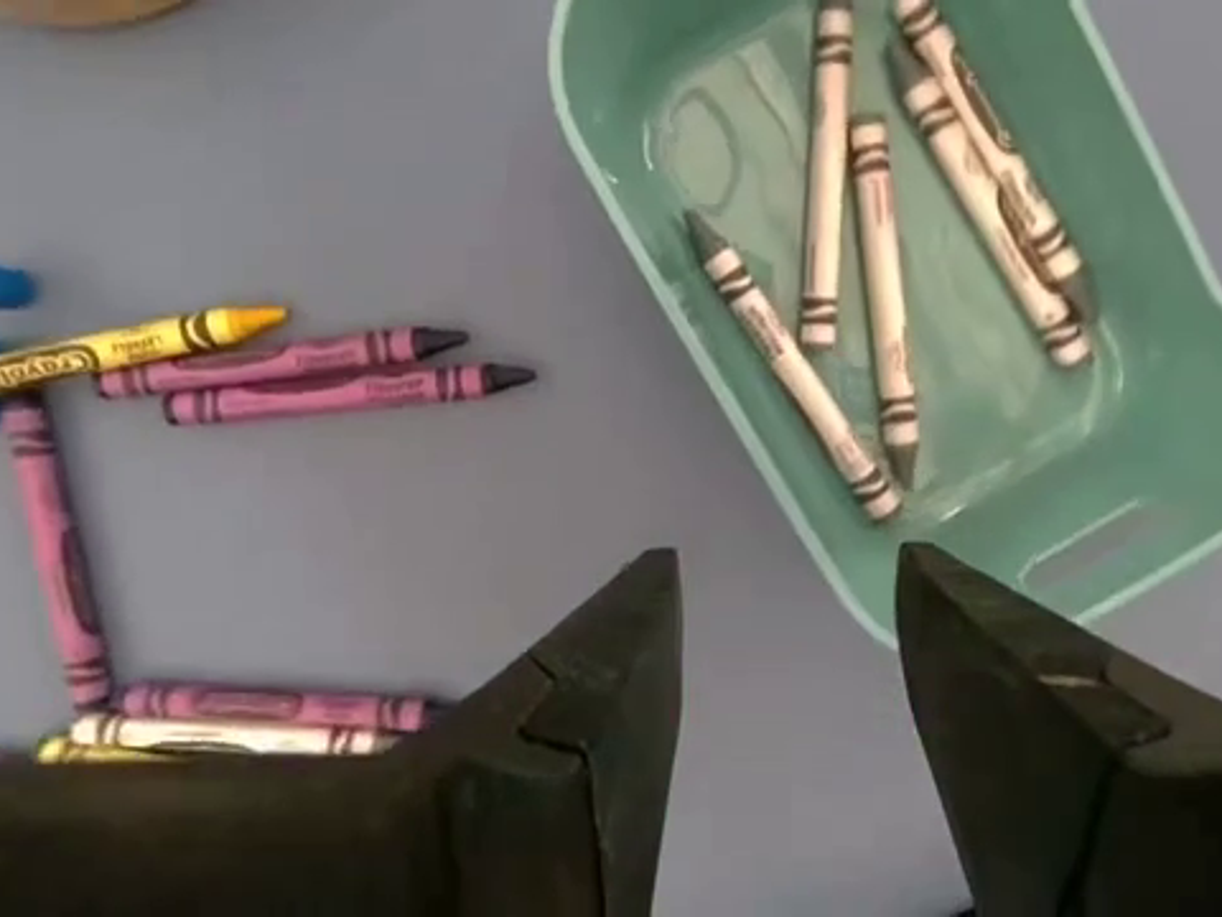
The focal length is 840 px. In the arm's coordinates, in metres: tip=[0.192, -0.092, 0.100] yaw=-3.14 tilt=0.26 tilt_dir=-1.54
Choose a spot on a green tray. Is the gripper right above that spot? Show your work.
Green tray: pixel (1103, 469)
Where the gripper would land: (751, 487)
Error right in the picture ≈ 0.085 m
Error up in the picture ≈ 0.007 m
Picture right, in the arm's axes = (cos(yaw), sin(yaw)) = (cos(-3.14), sin(-3.14)) = (-1.000, -0.002)
Picture up, in the arm's axes = (-sin(yaw), cos(yaw)) = (0.002, -1.000)
Move = error right * picture right + error up * picture up = 0.085 * (-1.000, -0.002) + 0.007 * (0.002, -1.000) = (-0.085, -0.007) m
Target = tip + move = (0.192, -0.092) + (-0.085, -0.007) = (0.107, -0.099) m
Distance to move = sqrt((-0.085)^2 + (-0.007)^2) = 0.085 m
Lined up (within 0.02 m)? 0.085 >= 0.02, so no
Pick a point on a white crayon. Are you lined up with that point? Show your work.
White crayon: pixel (877, 495)
Where the gripper would land: (751, 487)
Error right in the picture ≈ 0.032 m
Error up in the picture ≈ -0.001 m
Picture right, in the arm's axes = (cos(yaw), sin(yaw)) = (cos(-3.14), sin(-3.14)) = (-1.000, -0.002)
Picture up, in the arm's axes = (-sin(yaw), cos(yaw)) = (0.002, -1.000)
Move = error right * picture right + error up * picture up = 0.032 * (-1.000, -0.002) + (-0.001) * (0.002, -1.000) = (-0.032, 0.001) m
Target = tip + move = (0.192, -0.092) + (-0.032, 0.001) = (0.160, -0.091) m
Distance to move = sqrt((-0.032)^2 + 0.001^2) = 0.032 m
Lined up (within 0.02 m)? 0.032 >= 0.02, so no
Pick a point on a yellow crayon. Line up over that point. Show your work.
Yellow crayon: pixel (1, 373)
Where the gripper would land: (751, 487)
Error right in the picture ≈ -0.181 m
Error up in the picture ≈ 0.028 m
Picture right, in the arm's axes = (cos(yaw), sin(yaw)) = (cos(-3.14), sin(-3.14)) = (-1.000, -0.002)
Picture up, in the arm's axes = (-sin(yaw), cos(yaw)) = (0.002, -1.000)
Move = error right * picture right + error up * picture up = -0.181 * (-1.000, -0.002) + 0.028 * (0.002, -1.000) = (0.181, -0.028) m
Target = tip + move = (0.192, -0.092) + (0.181, -0.028) = (0.373, -0.120) m
Distance to move = sqrt(0.181^2 + (-0.028)^2) = 0.183 m
Already lined up (within 0.02 m)? 0.183 >= 0.02, so no
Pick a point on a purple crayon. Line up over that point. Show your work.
Purple crayon: pixel (400, 345)
Where the gripper would land: (751, 487)
Error right in the picture ≈ -0.086 m
Error up in the picture ≈ 0.036 m
Picture right, in the arm's axes = (cos(yaw), sin(yaw)) = (cos(-3.14), sin(-3.14)) = (-1.000, -0.002)
Picture up, in the arm's axes = (-sin(yaw), cos(yaw)) = (0.002, -1.000)
Move = error right * picture right + error up * picture up = -0.086 * (-1.000, -0.002) + 0.036 * (0.002, -1.000) = (0.086, -0.036) m
Target = tip + move = (0.192, -0.092) + (0.086, -0.036) = (0.278, -0.128) m
Distance to move = sqrt(0.086^2 + (-0.036)^2) = 0.093 m
Already lined up (within 0.02 m)? 0.093 >= 0.02, so no
